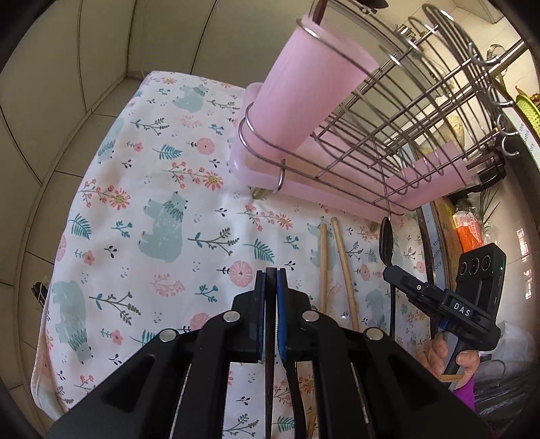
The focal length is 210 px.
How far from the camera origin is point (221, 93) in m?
0.241

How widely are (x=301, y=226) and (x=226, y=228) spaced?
0.272 feet

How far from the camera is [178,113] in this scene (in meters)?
0.199

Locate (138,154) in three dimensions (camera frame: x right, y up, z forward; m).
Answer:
(-0.131, 0.068, 0.167)

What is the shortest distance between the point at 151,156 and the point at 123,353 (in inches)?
7.04

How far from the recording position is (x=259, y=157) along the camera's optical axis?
18.3 cm

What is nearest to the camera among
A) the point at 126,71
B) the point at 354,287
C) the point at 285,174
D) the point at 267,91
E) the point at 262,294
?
the point at 262,294

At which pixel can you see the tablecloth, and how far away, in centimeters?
[142, 189], 16.2 centimeters

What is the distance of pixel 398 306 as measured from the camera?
9.87 inches

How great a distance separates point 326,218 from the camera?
248 millimetres

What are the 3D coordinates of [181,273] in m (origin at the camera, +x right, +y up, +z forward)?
(-0.072, -0.040, 0.153)

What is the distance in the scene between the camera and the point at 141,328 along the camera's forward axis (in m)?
0.121

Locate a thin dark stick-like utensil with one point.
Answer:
(270, 338)

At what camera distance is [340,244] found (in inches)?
9.09

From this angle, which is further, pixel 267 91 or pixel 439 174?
pixel 439 174

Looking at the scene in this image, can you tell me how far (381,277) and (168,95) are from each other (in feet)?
1.222

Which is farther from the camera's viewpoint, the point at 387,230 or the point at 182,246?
the point at 387,230

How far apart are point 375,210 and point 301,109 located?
0.570ft

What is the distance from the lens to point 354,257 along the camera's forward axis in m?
0.246

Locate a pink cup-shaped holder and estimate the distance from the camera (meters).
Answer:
[304,88], 0.115 meters

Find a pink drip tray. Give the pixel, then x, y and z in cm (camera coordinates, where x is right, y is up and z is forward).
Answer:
[338, 196], at (7.5, 3.0, 22.3)
